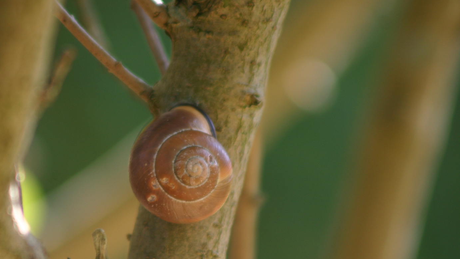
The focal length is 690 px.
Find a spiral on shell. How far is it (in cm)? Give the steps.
Position in the image: (180, 167)
Edges: (173, 108), (188, 222)
Span in the image = sqrt((188 - 173)^2 + (222 - 108)^2) = 115 px
True span: about 2.2 cm
Depth = focal length * true span / span in the image = 690 * 2.2 / 115 = 13.2 cm
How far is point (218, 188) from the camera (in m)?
0.130
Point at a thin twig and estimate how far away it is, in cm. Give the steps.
Position in the image: (103, 55)
Edges: (56, 10), (149, 99)
Span in the image = sqrt((149 - 56)^2 + (99 - 10)^2) = 129 px
True span: about 2.5 cm
Depth = focal length * true span / span in the image = 690 * 2.5 / 129 = 13.4 cm
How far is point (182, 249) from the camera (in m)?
0.128
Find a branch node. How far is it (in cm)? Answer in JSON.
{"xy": [100, 250], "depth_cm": 11.6}
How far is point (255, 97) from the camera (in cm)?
13.1
